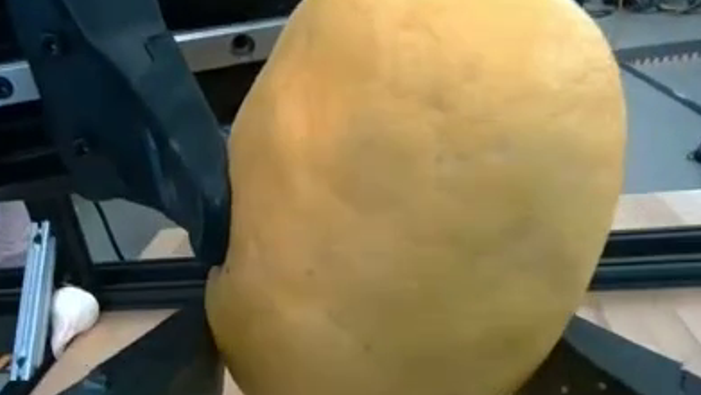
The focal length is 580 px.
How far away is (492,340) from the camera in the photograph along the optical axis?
83 mm

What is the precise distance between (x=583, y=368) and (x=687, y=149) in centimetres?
338.0

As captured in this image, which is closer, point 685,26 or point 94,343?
point 94,343

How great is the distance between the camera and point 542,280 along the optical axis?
0.08 m

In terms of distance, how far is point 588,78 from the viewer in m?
0.08

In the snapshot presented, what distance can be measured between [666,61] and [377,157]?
492.9 centimetres

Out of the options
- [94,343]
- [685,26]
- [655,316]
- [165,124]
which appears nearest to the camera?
[165,124]

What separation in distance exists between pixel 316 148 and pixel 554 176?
0.03 metres

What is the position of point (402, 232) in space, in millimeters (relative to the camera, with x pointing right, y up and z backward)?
(7, -5, -76)

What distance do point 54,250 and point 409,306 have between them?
0.56 meters

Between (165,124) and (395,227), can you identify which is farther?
(165,124)

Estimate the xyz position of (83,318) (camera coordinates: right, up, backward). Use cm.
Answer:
(-26.9, -12.2, -55.9)

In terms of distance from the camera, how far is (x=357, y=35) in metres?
0.08

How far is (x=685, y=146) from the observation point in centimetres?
307.9

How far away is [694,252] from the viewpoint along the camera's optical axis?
0.58 metres

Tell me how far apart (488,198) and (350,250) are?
19 millimetres

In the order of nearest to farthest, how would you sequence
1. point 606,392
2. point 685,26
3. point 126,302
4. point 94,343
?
1. point 606,392
2. point 94,343
3. point 126,302
4. point 685,26

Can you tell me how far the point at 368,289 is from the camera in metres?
0.08

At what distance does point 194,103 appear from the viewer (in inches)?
4.15

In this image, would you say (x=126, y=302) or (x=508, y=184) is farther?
(x=126, y=302)

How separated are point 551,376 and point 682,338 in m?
0.45

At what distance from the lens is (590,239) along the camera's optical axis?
0.265 ft

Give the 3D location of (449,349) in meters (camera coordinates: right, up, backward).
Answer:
(0.014, -0.021, -0.082)
